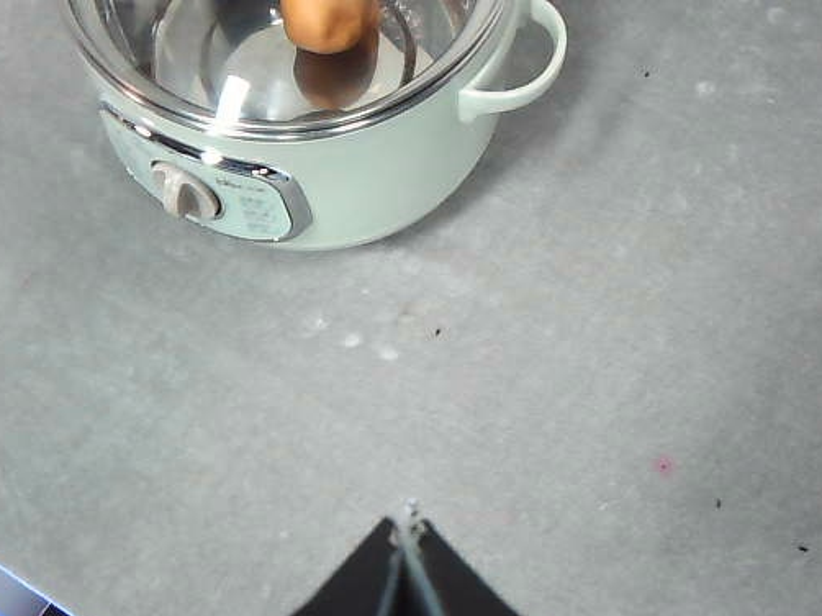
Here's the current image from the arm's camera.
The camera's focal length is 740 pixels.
Using screen coordinates where y increases downward, is the dy needed to move a cursor from the knob to the lid negative or positive?
a: positive
b: negative
Answer: b
Panning which way, left or right, would be sensible if you want the lid centred in the shot?
a: right
b: left
Answer: b
Which way should I push the knob to get it closer to the orange-brown potato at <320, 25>: right or left, from the camera's view?
a: left
b: right
Answer: b
Would rotating the camera to the right push the knob further from the centre of view?
a: yes
b: no
Answer: a
If this photo were printed and then turned round through a full circle, which side would the lid be on, left or right?
a: left
b: right
Answer: a
Which half of the photo would you search to find the part of the pot at <264, 140>, right or left?
a: right
b: left
Answer: b
